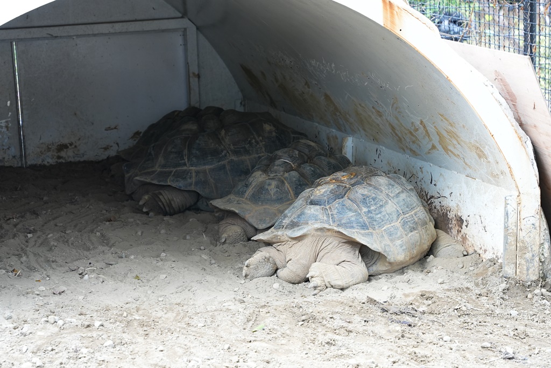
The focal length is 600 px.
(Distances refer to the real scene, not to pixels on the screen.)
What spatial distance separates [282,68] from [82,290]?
10.4 feet

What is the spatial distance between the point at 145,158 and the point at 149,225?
4.24 feet

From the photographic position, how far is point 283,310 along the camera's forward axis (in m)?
3.72

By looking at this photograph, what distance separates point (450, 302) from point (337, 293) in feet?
2.38

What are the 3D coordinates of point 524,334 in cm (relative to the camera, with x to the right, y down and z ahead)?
(143, 87, 344)

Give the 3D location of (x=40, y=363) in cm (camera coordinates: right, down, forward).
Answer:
(-118, 90, 300)

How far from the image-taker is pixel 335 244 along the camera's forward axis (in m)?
4.31

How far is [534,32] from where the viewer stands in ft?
20.6

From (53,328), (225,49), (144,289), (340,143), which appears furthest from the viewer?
(225,49)

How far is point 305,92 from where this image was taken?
6.08 metres

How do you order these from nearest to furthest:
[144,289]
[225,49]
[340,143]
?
[144,289] → [340,143] → [225,49]

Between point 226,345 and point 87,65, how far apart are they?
214 inches

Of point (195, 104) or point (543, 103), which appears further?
point (195, 104)

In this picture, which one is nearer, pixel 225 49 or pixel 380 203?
pixel 380 203

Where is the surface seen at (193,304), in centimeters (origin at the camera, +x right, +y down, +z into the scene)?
(-52, 77, 383)

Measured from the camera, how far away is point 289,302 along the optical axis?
386 cm

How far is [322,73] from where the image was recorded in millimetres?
5379

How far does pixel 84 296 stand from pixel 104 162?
4.03 metres

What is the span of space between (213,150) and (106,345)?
317 cm

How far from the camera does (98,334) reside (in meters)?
3.36

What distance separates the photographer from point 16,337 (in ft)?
10.8

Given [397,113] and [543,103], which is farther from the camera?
[397,113]

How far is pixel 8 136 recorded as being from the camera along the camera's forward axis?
7.40 m
